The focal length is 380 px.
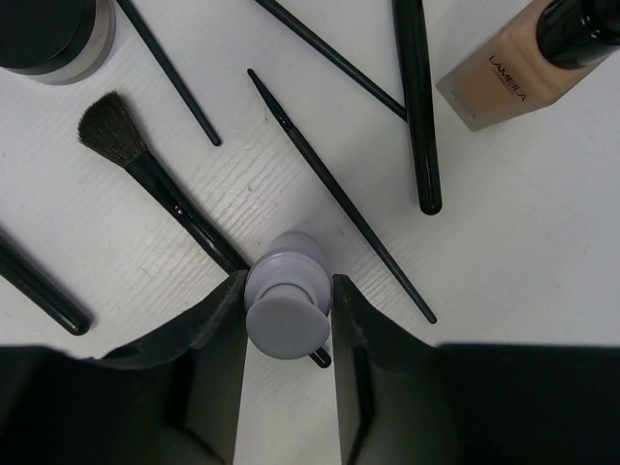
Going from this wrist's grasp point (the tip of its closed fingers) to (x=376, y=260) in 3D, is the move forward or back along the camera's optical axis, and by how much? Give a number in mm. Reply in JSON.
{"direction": "forward", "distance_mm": 49}

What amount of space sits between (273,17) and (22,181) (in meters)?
0.151

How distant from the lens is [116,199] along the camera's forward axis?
0.192 m

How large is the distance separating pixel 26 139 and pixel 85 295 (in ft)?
0.276

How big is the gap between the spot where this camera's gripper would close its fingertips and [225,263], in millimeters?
54

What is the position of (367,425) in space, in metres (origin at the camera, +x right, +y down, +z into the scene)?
(0.010, 0.031, 0.063)

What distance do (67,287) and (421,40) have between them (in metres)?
0.216

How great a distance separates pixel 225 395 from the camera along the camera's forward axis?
0.333ft

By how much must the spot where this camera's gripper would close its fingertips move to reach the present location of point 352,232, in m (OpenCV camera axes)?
(0.029, -0.021, 0.047)

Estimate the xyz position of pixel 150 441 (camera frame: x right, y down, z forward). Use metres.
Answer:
(-0.025, 0.033, 0.061)

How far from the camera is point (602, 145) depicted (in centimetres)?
19.2

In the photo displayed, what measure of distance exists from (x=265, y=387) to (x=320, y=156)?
0.127 metres

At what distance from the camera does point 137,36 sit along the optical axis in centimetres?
18.2

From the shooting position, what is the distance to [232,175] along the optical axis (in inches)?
7.54

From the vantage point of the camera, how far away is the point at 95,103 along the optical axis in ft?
0.590

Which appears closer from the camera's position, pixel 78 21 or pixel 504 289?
pixel 78 21

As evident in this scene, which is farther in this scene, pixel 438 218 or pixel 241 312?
pixel 438 218

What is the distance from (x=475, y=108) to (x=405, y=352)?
5.39 inches

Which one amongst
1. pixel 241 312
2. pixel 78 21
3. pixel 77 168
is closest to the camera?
pixel 241 312

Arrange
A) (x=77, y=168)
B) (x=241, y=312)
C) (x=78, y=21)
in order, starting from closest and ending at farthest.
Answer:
1. (x=241, y=312)
2. (x=78, y=21)
3. (x=77, y=168)

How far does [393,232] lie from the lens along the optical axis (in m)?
0.196

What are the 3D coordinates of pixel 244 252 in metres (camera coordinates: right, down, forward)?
(-0.032, 0.007, 0.197)

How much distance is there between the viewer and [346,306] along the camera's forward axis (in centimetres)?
10.6

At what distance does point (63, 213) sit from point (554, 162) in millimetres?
254

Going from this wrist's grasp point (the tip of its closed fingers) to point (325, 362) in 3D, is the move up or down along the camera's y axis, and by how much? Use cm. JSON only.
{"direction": "down", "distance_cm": 4.9}

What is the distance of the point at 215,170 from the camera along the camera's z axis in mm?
191

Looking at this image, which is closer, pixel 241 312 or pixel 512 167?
pixel 241 312
